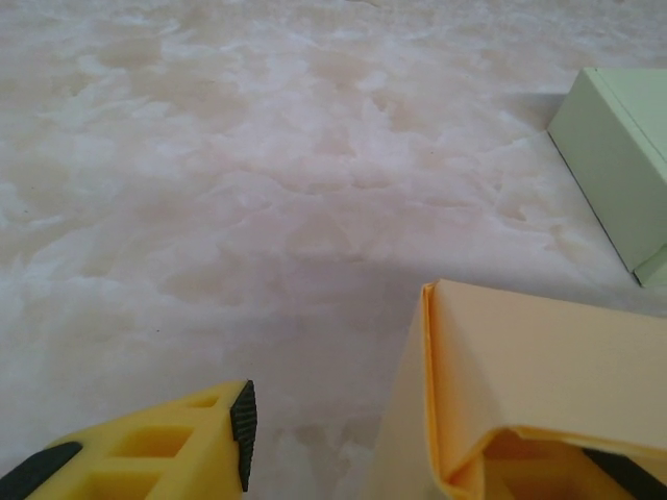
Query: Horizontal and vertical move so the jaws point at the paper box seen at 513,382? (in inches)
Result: right by 1.0, then up by 1.2
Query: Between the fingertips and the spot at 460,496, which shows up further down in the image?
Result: the spot at 460,496
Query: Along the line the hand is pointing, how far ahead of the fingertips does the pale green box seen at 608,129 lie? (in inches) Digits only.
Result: 5.2
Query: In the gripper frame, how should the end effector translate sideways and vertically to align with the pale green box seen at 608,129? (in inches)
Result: right by 5.2, then up by 1.6
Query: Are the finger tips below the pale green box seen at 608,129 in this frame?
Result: yes
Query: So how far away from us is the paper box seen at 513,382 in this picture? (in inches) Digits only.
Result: 2.2
